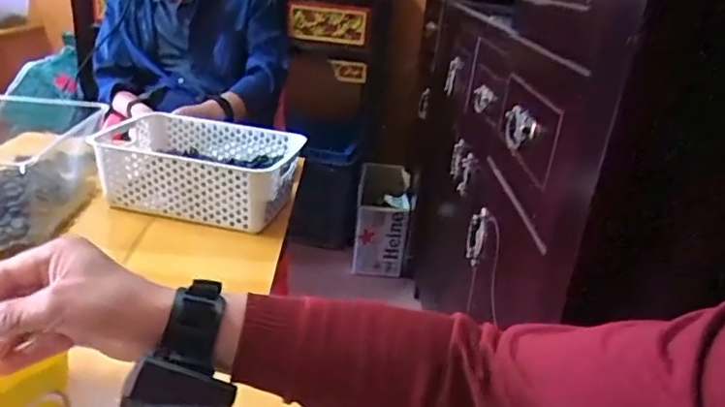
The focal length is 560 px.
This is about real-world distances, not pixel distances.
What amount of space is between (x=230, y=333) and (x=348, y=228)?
1.49 meters

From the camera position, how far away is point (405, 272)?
1766mm

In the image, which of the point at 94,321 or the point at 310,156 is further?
the point at 310,156

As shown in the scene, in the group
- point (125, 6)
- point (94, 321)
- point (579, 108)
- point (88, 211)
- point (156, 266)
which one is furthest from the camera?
point (125, 6)

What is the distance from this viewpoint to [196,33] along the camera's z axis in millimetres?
1519

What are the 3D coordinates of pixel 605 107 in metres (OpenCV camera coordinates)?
(0.221, -0.088, 0.513)

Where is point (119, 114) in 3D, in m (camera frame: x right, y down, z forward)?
(-0.596, -0.218, 1.383)

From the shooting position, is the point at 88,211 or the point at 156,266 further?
the point at 88,211

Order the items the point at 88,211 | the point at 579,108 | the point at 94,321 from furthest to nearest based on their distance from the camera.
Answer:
the point at 88,211, the point at 579,108, the point at 94,321

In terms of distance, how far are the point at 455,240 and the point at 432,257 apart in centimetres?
8.6

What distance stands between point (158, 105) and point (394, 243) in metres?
0.78

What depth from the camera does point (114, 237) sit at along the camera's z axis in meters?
0.93

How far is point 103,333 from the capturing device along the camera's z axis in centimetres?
37.5

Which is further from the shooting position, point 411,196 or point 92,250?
point 411,196

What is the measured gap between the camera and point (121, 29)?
146.2 centimetres

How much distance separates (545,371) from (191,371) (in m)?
0.23

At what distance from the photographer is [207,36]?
1.52 metres

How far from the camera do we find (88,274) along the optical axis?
14.97 inches

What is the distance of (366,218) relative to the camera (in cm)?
171.1

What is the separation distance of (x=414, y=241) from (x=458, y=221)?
0.485 feet

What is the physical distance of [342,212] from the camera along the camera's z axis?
6.191 ft

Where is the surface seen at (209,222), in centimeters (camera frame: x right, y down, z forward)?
(-24.4, 3.0, 89.9)

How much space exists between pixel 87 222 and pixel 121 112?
21.23 inches
